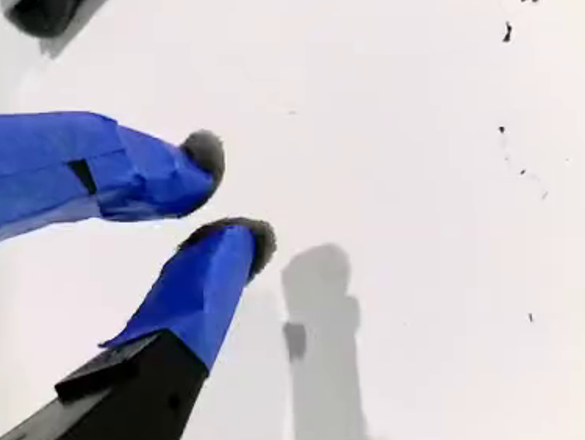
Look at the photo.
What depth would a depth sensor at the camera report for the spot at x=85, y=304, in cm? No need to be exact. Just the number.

23

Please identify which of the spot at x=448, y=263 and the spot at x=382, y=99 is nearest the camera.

spot at x=448, y=263

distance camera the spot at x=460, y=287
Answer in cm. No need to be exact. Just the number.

14

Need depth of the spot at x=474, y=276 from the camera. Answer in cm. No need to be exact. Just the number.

14

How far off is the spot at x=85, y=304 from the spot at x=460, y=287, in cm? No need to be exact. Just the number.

13

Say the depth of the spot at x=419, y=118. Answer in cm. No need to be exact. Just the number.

16

